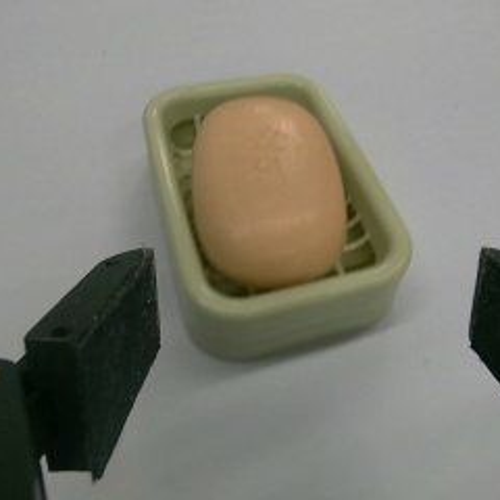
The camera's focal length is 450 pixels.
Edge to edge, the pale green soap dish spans 8.5 centimetres.
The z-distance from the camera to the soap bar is 16.2 centimetres.
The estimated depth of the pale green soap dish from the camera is 15.0 centimetres.
